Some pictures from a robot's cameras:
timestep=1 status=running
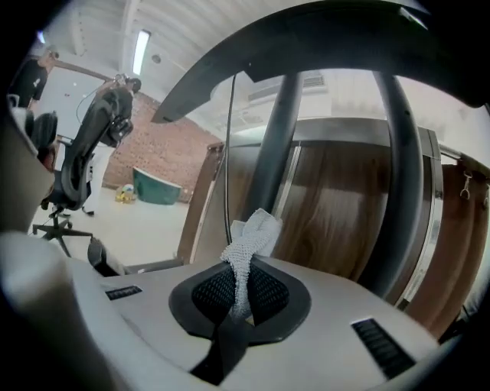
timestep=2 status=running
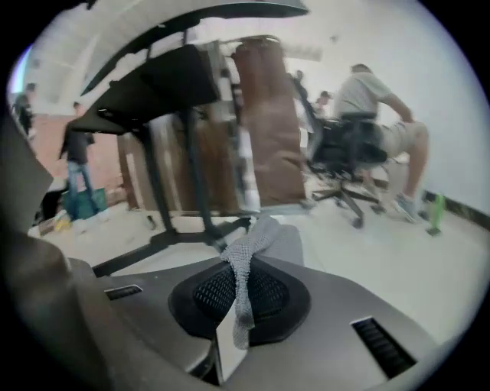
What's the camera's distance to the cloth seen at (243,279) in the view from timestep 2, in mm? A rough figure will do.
87mm

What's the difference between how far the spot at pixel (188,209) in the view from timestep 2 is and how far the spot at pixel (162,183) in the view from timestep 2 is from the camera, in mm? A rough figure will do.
148mm

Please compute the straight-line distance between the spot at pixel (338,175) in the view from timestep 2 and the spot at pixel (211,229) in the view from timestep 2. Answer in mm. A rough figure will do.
959mm

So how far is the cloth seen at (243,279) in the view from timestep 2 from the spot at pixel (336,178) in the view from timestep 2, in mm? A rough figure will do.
1022mm

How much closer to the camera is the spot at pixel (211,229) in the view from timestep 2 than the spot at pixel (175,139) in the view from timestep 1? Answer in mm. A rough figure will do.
2483mm

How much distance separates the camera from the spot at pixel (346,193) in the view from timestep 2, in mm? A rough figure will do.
737mm

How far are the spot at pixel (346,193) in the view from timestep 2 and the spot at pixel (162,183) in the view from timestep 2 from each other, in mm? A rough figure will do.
1202mm

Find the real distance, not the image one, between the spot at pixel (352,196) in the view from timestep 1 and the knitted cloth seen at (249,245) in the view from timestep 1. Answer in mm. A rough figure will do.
262mm

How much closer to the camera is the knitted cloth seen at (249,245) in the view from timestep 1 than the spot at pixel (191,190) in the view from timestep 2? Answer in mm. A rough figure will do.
447mm

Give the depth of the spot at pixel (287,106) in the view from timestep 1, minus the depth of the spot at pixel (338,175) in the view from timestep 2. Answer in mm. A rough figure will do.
-568mm

